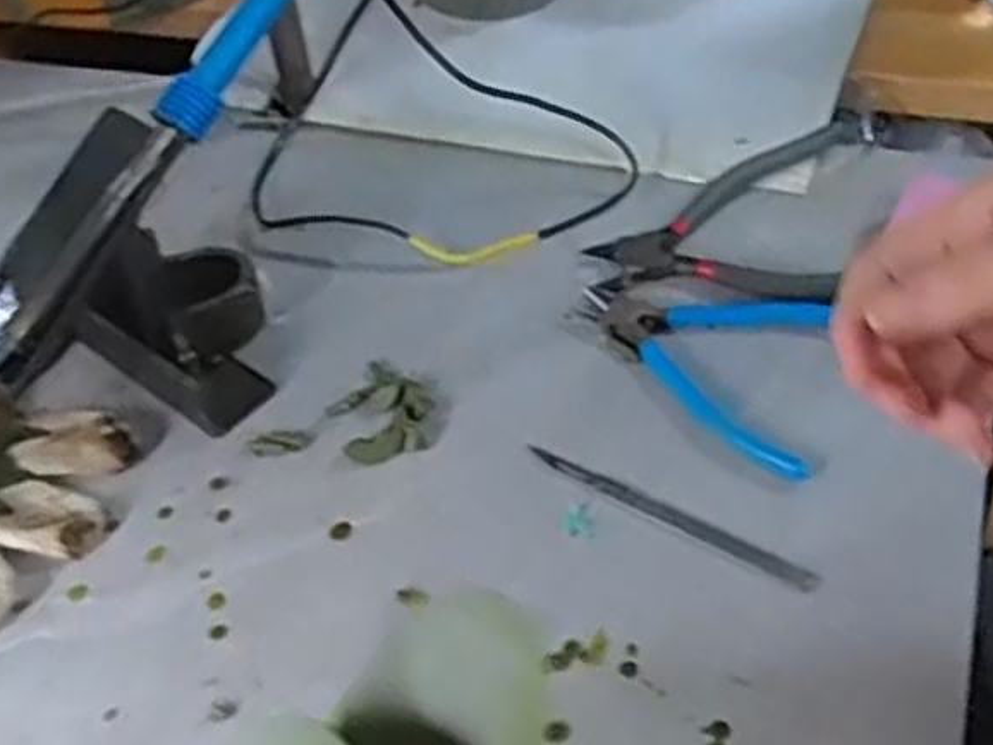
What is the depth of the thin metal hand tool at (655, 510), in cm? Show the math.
Opposite edges: (527, 446), (817, 587)
True size parallel to the image plane ~ 13.8 cm
Size in the image = sqrt((817 - 527)**2 + (587 - 446)**2) = 322 px
Focal length ~ 1160 px
Depth = focal length * true size / size in the image = 1160 * 13.8 / 322 = 49.7 cm
